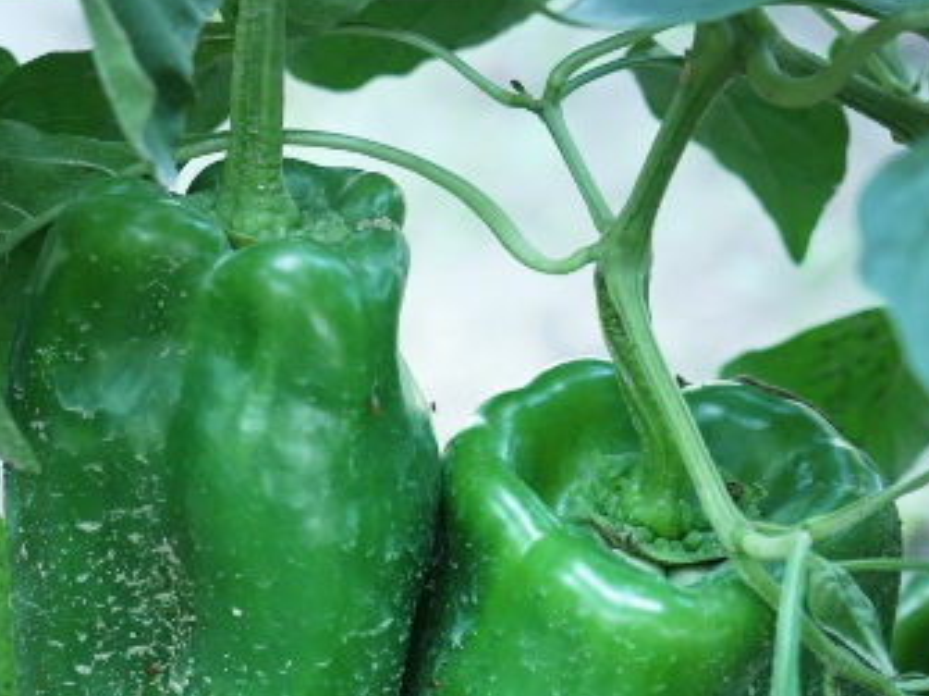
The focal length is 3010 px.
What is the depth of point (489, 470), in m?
0.478
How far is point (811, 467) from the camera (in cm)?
48.5
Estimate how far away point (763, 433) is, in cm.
49.0
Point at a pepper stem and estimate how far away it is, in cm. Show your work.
Position in the image: (625, 317)
Edge pixels: (658, 533), (708, 23)
Span in the image = √((708 - 658)² + (533 - 23)²) = 512 px
Real span ≈ 7.9 cm
Depth = focal length × real span / span in the image = 3010 × 7.9 / 512 = 46.4 cm
